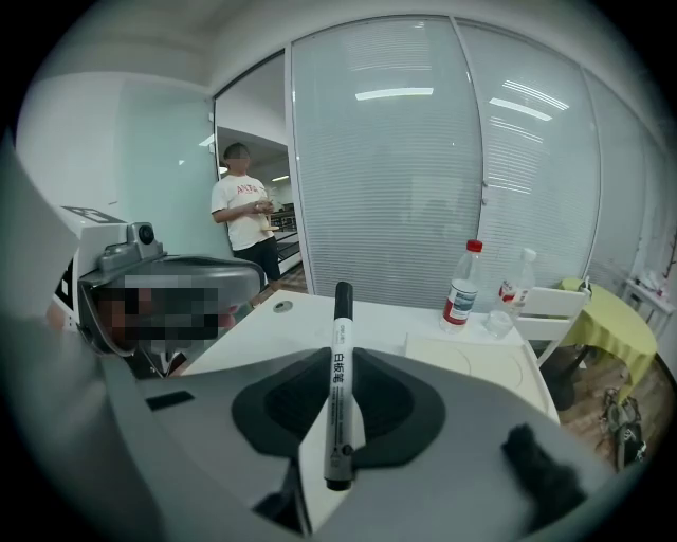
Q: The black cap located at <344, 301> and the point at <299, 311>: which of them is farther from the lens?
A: The point at <299, 311>
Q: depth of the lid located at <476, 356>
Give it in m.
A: 0.206 m
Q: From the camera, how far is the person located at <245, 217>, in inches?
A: 45.1 in
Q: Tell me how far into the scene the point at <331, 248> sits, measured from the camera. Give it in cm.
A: 107.8 cm
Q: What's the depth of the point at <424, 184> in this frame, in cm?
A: 74.0 cm
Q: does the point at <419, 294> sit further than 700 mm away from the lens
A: Yep
